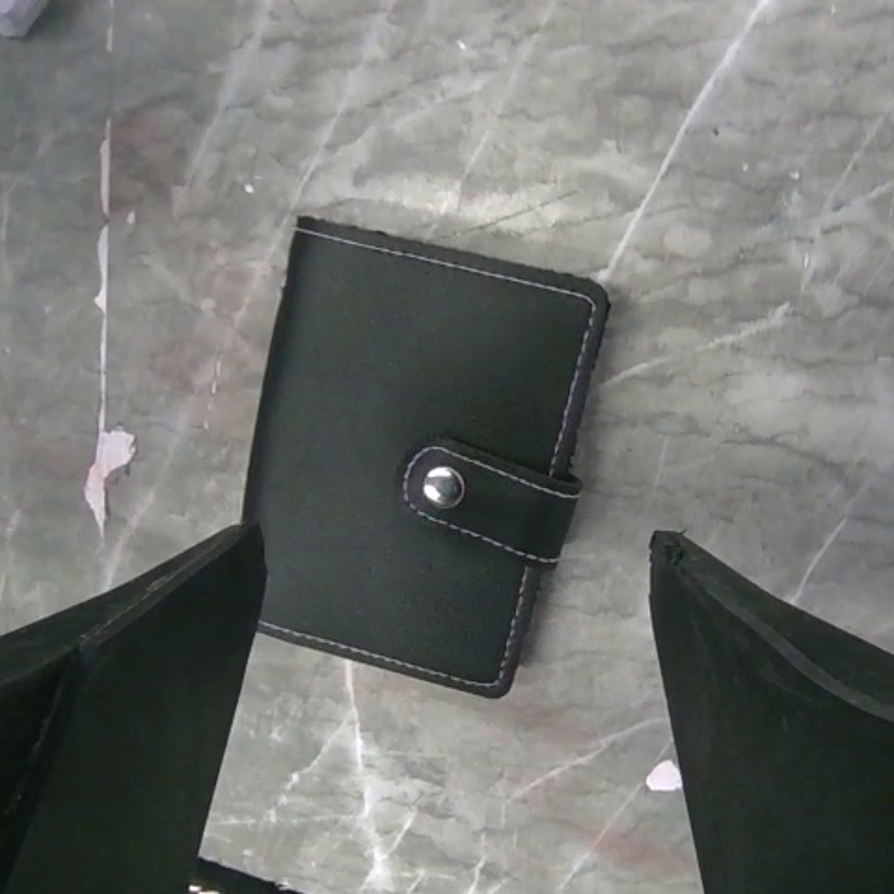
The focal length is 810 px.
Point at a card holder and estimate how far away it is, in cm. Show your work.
Pixel: (410, 501)
Endpoints: (373, 664), (460, 252)
Apparent size = √((460 − 373)² + (664 − 252)²) = 421 px
True size ≈ 10.4 cm
Depth = focal length × true size ÷ apparent size = 810 × 10.4 ÷ 421 = 20.0 cm
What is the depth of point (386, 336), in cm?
19.0
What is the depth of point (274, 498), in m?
0.202
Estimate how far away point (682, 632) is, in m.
0.121
